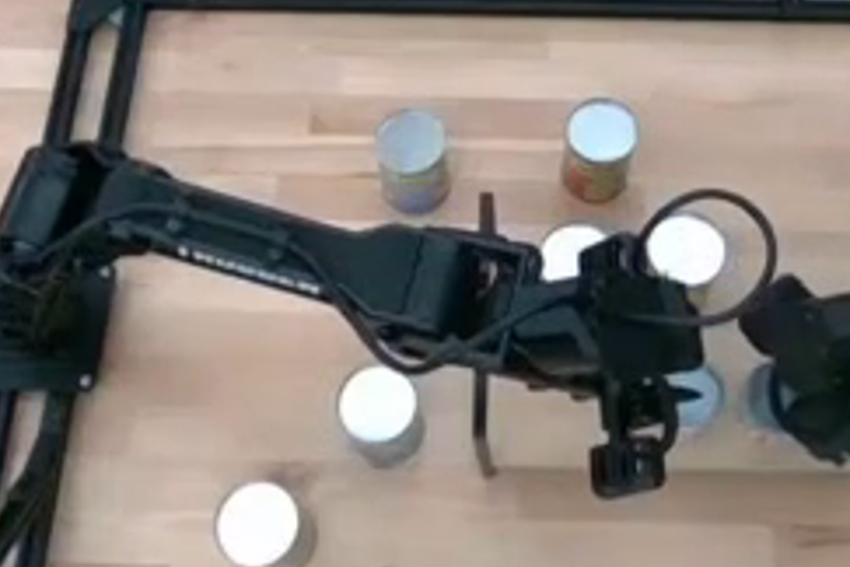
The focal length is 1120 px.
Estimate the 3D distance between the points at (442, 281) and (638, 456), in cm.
18.5
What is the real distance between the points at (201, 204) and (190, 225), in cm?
1.4
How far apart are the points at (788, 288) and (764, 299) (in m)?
0.026
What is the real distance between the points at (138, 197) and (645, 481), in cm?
36.5
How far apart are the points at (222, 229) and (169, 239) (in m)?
0.030
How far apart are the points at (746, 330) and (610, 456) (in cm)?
18.3
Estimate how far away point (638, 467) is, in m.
0.728
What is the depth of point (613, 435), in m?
0.749
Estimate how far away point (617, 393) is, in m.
0.763
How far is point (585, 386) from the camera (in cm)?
74.6
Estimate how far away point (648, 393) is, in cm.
76.5
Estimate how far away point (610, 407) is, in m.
0.767
